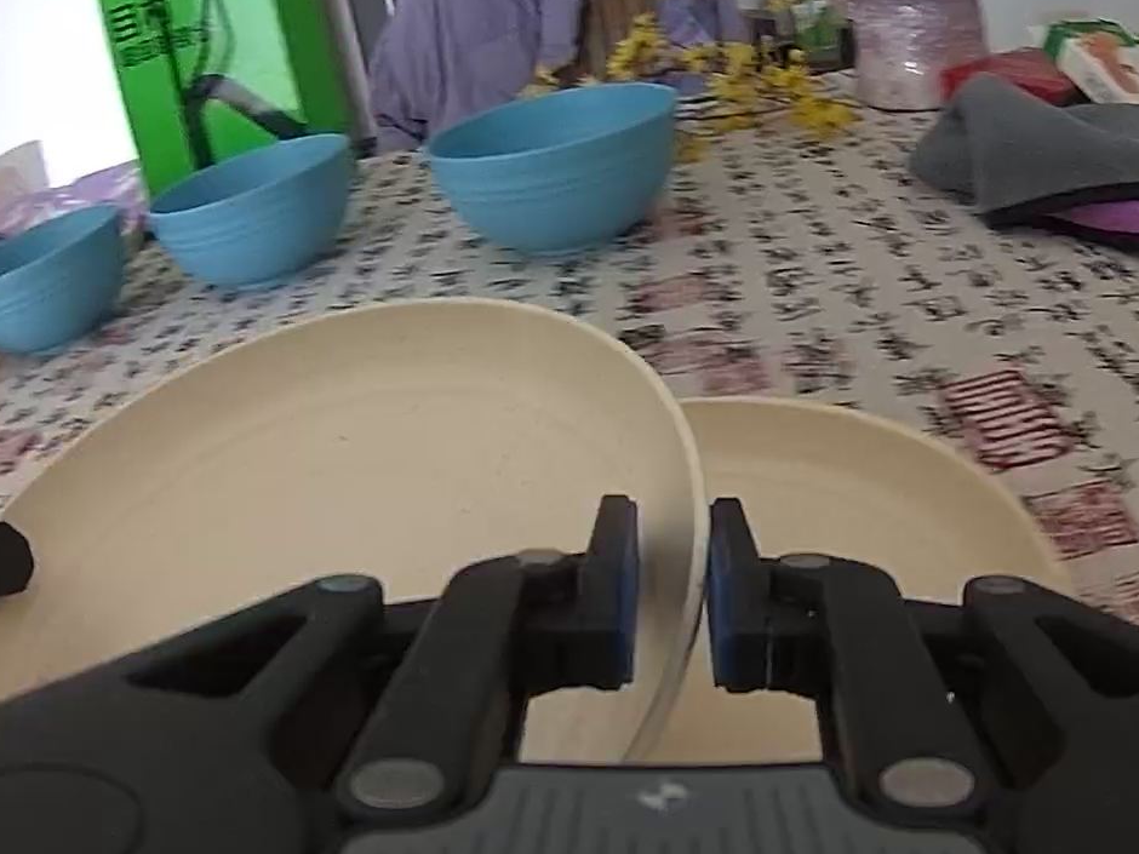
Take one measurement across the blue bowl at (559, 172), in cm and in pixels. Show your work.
True span ≈ 12.2 cm
Edge pixels: (447, 199), (673, 146)
Span in the image = sqrt((673 - 447)^2 + (199 - 146)^2) = 232 px
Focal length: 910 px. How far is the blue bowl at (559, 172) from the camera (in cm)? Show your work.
Distance from the camera = focal length * true span / span in the image = 910 * 12.2 / 232 = 47.9 cm
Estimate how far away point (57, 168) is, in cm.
264.8
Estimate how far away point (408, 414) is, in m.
0.203
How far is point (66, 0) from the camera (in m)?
2.406
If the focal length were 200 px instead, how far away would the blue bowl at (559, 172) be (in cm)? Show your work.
Distance from the camera = focal length * true span / span in the image = 200 * 12.2 / 232 = 10.5 cm
